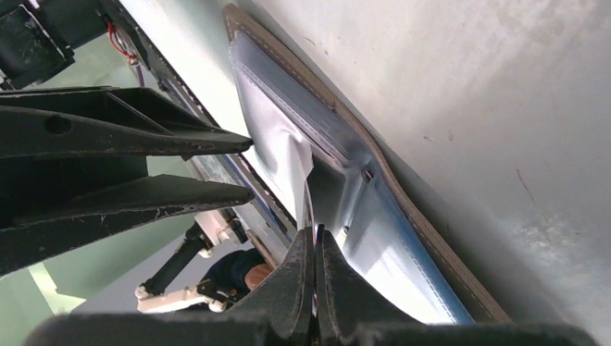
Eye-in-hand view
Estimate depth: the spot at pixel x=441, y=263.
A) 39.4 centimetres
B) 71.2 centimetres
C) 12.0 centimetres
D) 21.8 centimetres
C

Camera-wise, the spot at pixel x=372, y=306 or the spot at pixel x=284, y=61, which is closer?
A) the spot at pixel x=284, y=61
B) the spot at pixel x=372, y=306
B

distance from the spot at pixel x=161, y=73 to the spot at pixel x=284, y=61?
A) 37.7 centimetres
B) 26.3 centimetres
A

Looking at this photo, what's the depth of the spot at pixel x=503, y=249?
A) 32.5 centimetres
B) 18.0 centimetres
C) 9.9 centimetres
C

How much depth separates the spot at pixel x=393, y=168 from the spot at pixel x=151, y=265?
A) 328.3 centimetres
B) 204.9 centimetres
B

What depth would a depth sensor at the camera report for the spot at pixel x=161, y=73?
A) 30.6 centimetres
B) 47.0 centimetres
B

